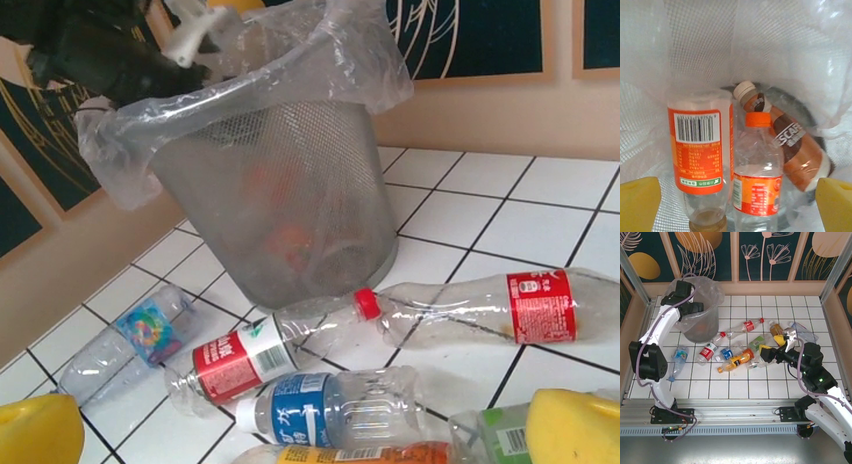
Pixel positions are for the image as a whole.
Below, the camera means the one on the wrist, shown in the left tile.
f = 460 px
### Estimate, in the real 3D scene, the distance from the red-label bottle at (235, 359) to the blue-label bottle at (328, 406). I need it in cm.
11.4 cm

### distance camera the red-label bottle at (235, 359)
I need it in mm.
432 mm

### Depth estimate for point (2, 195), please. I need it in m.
0.679 m

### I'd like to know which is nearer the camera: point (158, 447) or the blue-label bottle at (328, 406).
The blue-label bottle at (328, 406)

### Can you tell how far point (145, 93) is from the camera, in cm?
37.4 cm

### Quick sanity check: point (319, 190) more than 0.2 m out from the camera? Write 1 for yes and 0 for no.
1

